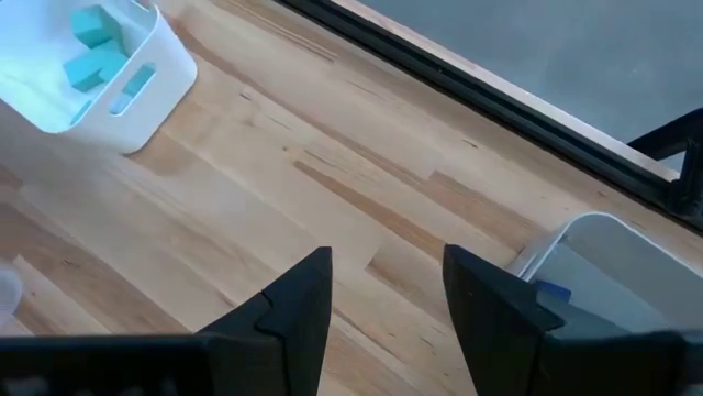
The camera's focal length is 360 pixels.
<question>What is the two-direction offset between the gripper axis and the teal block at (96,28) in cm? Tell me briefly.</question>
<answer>Approximately 28.2 centimeters to the left and 9.3 centimeters up.</answer>
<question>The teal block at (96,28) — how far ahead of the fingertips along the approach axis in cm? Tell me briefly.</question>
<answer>Estimated 30.5 centimeters.</answer>
